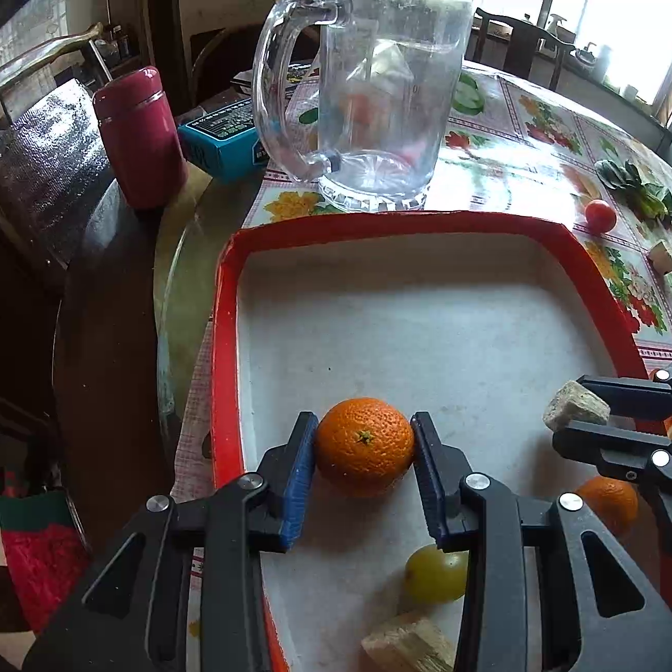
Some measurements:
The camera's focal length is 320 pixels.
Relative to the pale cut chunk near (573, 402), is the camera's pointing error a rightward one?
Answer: no
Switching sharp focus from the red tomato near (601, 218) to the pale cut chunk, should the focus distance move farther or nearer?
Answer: nearer
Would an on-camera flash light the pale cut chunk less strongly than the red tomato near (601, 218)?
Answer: no
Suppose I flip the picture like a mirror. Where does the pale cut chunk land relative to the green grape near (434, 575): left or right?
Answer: left
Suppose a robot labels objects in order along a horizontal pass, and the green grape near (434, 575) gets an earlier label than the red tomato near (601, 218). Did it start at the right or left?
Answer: left
